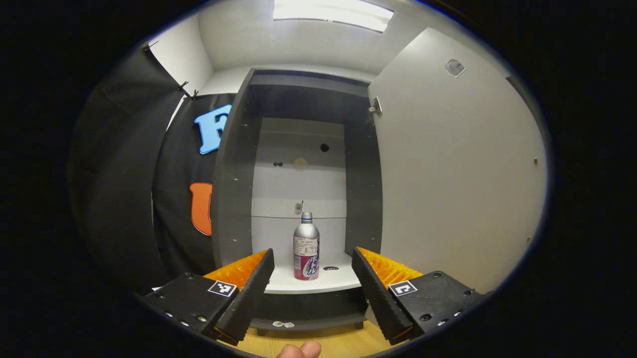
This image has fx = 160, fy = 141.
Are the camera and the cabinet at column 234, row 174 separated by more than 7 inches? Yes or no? Yes.
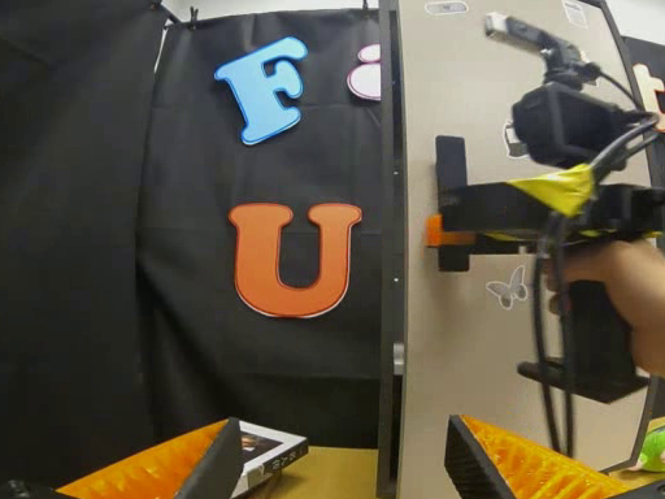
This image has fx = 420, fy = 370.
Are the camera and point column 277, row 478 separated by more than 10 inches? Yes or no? Yes.
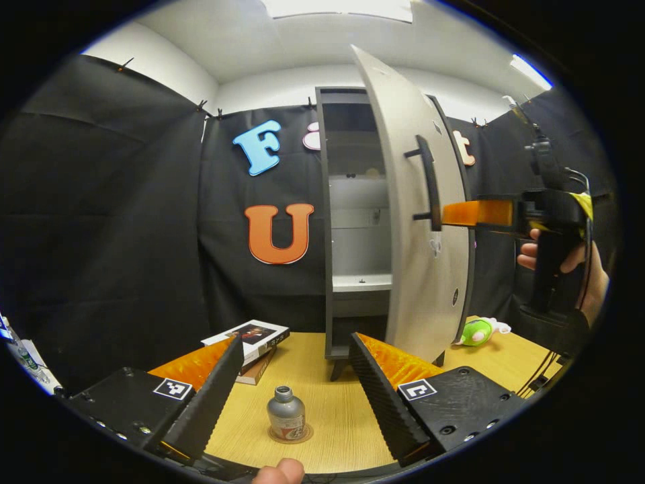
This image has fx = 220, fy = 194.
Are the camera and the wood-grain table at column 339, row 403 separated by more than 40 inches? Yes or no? No.
